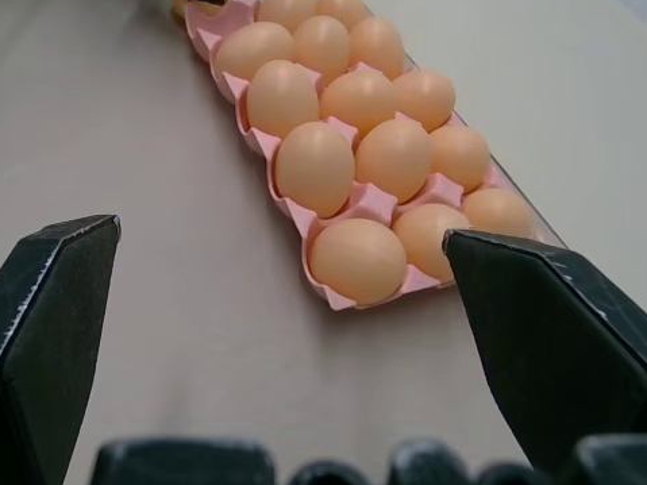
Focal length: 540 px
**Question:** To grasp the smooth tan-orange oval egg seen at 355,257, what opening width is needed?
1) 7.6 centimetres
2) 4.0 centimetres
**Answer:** 2)

